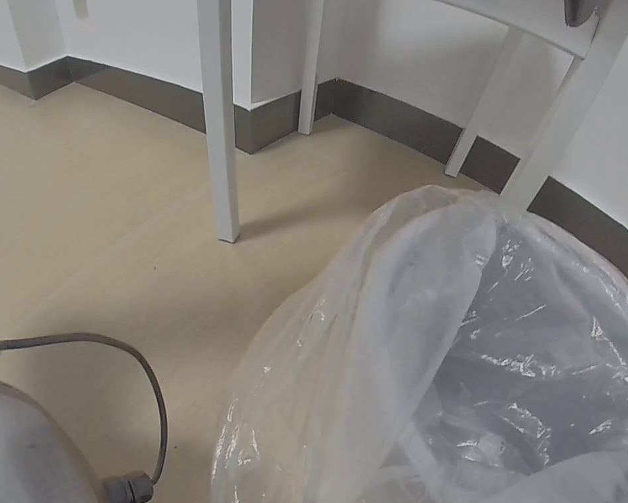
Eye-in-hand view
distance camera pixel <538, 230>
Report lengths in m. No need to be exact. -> It's roughly 0.22 meters from the lens.
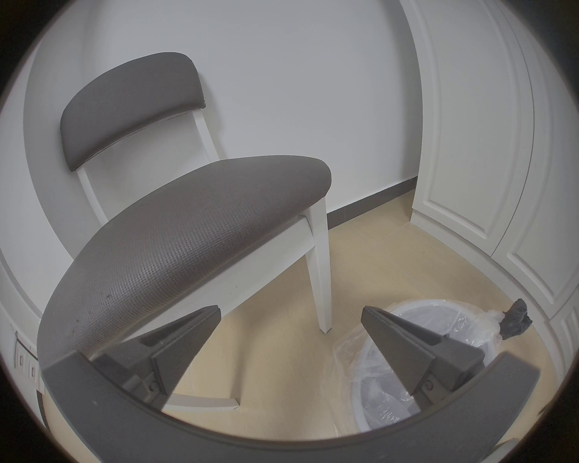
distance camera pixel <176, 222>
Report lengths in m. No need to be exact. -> It's roughly 0.10 meters from the lens.
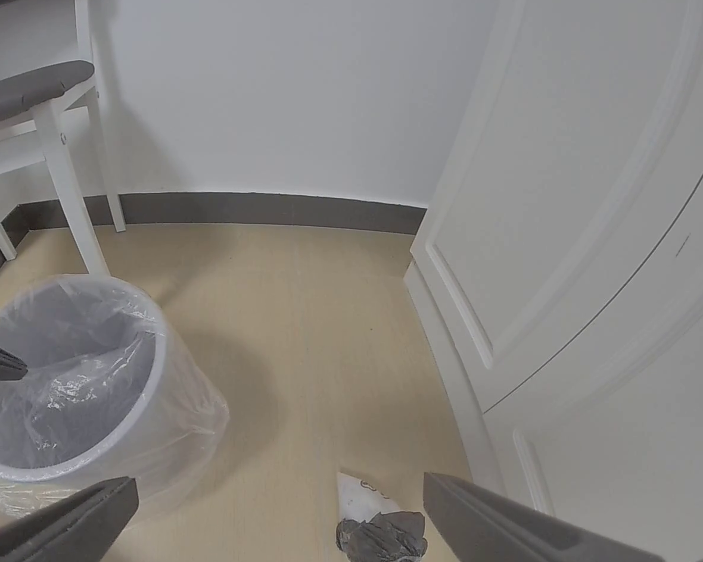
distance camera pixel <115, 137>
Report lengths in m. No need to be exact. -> It's roughly 0.56 meters from the lens.
